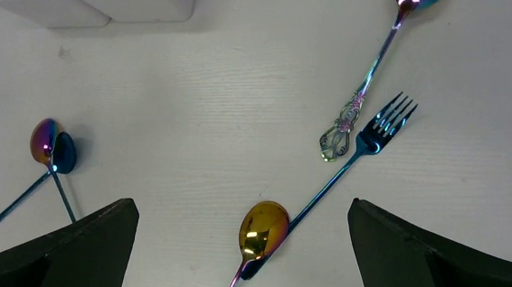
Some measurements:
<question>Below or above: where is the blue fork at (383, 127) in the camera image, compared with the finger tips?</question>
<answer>above</answer>
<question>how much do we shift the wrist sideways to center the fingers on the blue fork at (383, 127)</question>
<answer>4.7 in to the right</answer>
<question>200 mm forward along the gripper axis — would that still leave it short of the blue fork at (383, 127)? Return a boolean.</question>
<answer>false</answer>
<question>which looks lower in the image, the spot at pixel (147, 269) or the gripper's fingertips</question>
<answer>the spot at pixel (147, 269)</answer>
